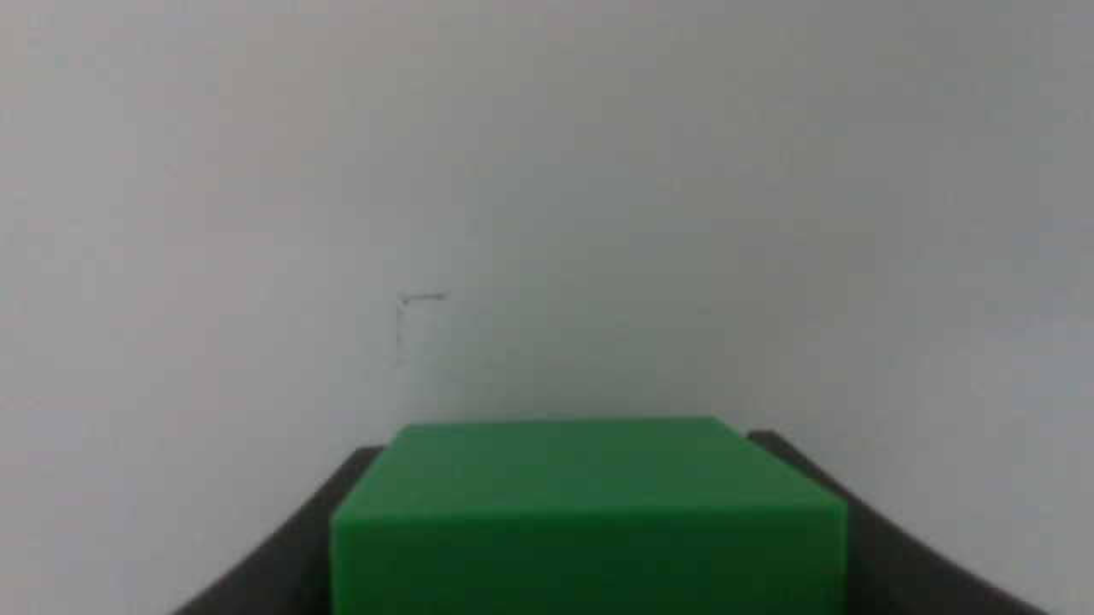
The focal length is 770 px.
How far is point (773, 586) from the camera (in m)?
0.09
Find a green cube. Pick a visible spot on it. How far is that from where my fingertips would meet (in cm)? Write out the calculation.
Where the fingertips would meet: pixel (572, 509), depth ≈ 11.9 cm
Green cube: pixel (599, 518), depth ≈ 8.8 cm
Forward = object depth - fingertip depth = 8.8 - 11.9 = -3.1 cm
Right of the fingertips ≈ 0.2 cm
Down from the fingertips ≈ -0.7 cm
Distance = √(forward² + right² + down²) = √((-3.1)² + 0.2² + (-0.7)²) = 3.2 cm
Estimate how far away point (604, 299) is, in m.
0.15
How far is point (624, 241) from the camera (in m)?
0.15
